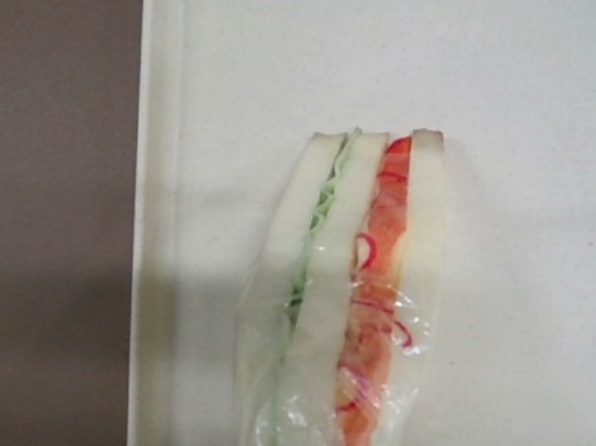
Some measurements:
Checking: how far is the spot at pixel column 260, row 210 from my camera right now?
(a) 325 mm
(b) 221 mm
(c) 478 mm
(b) 221 mm
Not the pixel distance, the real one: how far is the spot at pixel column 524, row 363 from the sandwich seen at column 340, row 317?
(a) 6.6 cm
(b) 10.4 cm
(b) 10.4 cm
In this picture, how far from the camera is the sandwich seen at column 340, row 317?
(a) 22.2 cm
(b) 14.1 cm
(b) 14.1 cm
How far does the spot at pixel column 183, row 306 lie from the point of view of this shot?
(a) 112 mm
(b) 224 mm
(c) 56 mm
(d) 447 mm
(b) 224 mm
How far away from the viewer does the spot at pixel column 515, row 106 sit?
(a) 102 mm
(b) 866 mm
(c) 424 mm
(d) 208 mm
(d) 208 mm
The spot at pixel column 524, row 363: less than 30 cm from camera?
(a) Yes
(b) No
(a) Yes
